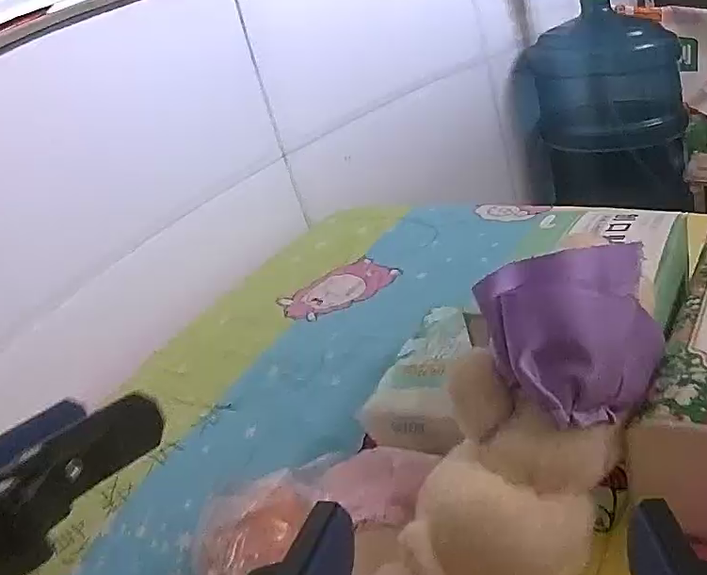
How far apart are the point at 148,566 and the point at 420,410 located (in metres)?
0.148

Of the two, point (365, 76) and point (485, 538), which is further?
point (365, 76)

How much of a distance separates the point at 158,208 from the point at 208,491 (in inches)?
10.37

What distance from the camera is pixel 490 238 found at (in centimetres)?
40.2

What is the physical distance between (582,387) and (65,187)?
1.282ft

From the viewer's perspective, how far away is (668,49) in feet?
2.547

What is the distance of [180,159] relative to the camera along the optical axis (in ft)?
1.537

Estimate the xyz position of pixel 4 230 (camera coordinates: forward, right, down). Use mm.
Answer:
(355, -251, -47)

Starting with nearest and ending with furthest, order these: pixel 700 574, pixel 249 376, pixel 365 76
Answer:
pixel 700 574, pixel 249 376, pixel 365 76

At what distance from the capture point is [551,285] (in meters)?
0.135

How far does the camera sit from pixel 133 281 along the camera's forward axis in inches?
17.29

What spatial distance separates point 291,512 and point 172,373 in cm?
24.7

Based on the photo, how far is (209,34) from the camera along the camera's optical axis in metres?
0.475

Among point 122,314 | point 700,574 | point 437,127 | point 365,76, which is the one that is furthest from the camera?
point 437,127

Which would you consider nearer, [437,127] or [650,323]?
[650,323]

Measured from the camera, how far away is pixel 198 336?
0.430m

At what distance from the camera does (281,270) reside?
1.592ft

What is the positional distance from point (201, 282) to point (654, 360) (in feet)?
1.332

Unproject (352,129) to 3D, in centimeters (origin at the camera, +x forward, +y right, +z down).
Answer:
(62.6, -0.6, -17.4)

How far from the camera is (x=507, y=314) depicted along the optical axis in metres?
0.136

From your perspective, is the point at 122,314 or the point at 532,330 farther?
the point at 122,314

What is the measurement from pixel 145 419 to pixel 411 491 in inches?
3.53

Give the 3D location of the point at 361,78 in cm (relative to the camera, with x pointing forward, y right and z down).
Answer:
(63.0, -0.1, -23.6)
